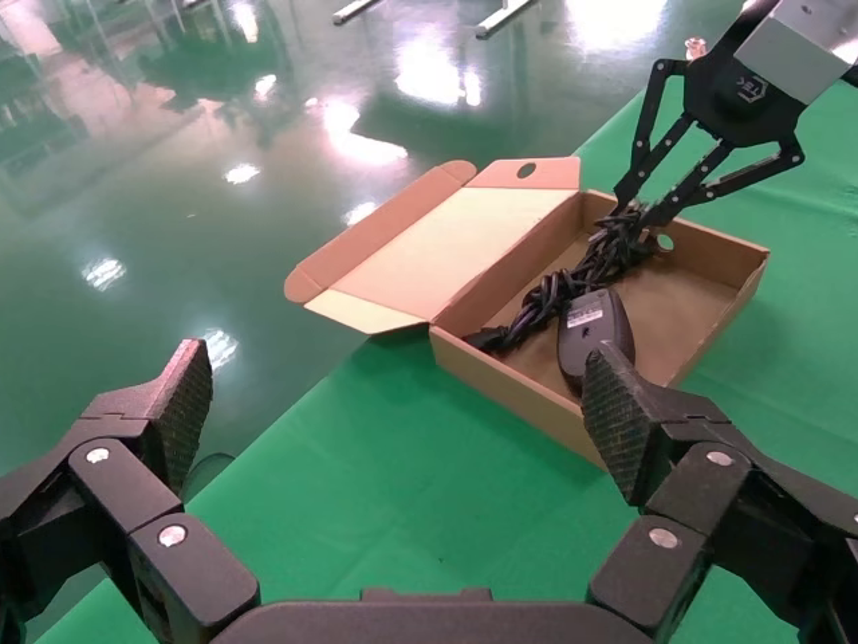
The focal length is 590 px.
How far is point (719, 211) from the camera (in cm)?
60.4
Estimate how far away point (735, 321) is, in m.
0.504
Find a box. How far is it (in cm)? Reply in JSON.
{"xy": [437, 264], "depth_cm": 60.7}
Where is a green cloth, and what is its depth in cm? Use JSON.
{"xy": [401, 490], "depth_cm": 44.8}
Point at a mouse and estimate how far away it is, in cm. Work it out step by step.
Location: (595, 321)
Endpoints: (558, 353), (628, 327)
Size in the image = sqrt((628 - 558)^2 + (353 - 327)^2) = 75 px
Actual size ≈ 6.0 cm
Distance from the camera = focal length * actual size / size in the image = 590 * 6.0 / 75 = 47.2 cm
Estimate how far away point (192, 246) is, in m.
2.048
